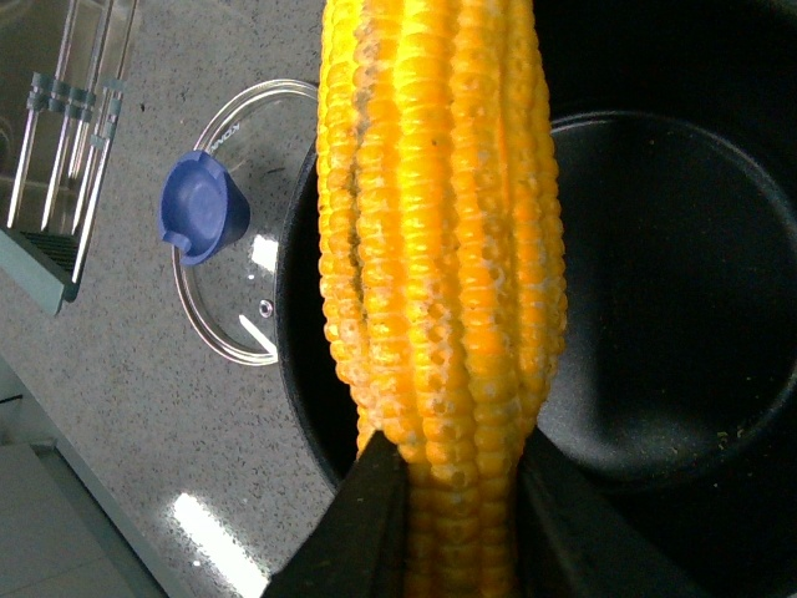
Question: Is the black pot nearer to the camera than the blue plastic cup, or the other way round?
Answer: the black pot

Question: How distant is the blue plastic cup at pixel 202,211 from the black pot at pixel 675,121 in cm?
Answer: 21.8 centimeters

